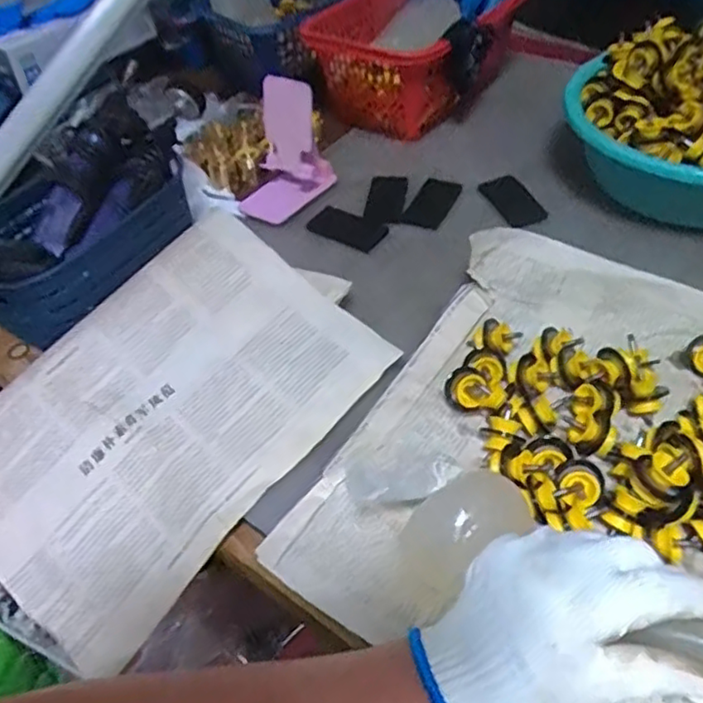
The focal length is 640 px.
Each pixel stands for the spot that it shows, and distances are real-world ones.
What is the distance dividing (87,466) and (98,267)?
170mm

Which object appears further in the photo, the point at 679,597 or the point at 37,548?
the point at 37,548

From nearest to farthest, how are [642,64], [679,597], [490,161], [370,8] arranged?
1. [679,597]
2. [642,64]
3. [490,161]
4. [370,8]

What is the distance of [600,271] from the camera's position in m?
0.553

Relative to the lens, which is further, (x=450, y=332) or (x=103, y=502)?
(x=450, y=332)

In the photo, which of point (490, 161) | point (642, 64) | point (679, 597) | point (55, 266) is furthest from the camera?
point (490, 161)

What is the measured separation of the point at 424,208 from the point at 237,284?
0.235 metres

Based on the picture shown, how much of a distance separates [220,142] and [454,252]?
0.325 metres

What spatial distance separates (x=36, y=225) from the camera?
600 mm

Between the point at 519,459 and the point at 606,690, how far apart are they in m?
0.156

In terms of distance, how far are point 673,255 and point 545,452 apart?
0.315 meters

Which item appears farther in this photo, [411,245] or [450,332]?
[411,245]

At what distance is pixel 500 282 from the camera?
56.1cm

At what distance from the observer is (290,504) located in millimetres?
450

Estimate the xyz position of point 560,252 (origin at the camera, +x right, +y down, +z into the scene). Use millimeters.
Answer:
(184, -87, 557)

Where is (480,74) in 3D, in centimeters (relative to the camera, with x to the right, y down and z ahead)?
(16.2, -34.7, 79.7)

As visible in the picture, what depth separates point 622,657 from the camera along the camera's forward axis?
31.6 cm

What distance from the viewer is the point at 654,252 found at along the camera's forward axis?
63.3 centimetres

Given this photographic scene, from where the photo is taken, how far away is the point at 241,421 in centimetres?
49.8

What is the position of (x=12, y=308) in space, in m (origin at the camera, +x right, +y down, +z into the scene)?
(-0.285, -0.036, 0.536)

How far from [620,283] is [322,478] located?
30.7 cm

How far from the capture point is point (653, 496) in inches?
15.80

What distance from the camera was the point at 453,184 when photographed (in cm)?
69.4
